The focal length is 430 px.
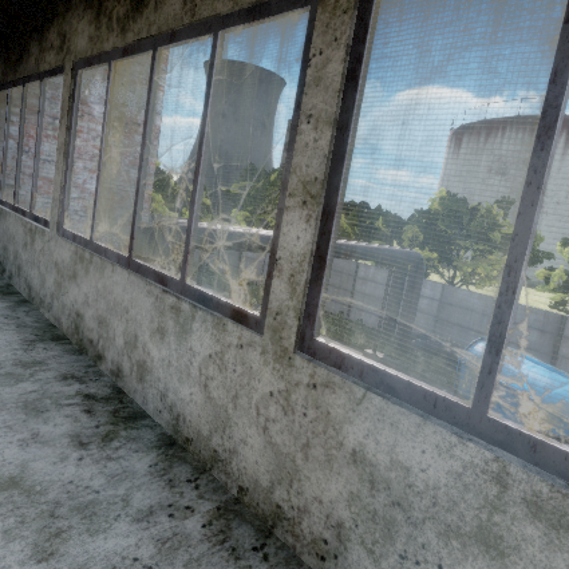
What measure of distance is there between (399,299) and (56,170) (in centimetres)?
1641

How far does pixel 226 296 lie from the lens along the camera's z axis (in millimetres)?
27984

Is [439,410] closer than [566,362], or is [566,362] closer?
[439,410]

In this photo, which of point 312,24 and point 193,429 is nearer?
point 312,24

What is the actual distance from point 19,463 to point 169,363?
2.69 ft

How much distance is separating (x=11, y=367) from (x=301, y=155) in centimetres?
261

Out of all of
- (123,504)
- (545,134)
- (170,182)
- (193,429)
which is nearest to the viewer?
(545,134)

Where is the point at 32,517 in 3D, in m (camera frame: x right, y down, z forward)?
(-1.01, 0.94, 1.84)

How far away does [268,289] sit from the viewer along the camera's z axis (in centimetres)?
199

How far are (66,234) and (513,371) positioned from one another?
1331cm

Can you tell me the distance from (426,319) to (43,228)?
2119 cm

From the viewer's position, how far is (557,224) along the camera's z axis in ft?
237

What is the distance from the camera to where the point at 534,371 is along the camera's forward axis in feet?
41.6

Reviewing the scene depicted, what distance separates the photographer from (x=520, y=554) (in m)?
1.18

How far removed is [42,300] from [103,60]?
7.63ft

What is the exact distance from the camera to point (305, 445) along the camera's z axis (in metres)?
1.78

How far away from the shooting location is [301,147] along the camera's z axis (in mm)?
1801

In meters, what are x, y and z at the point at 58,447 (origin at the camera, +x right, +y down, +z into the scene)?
(-1.15, 0.83, 2.31)

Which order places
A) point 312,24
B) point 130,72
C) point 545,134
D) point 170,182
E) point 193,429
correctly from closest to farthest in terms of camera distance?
point 545,134 < point 312,24 < point 193,429 < point 130,72 < point 170,182

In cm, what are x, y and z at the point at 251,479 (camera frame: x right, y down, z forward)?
(-15, 91, 204)

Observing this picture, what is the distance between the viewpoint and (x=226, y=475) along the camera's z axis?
217 cm

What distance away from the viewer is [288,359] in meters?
1.86

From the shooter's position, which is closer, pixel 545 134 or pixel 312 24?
pixel 545 134
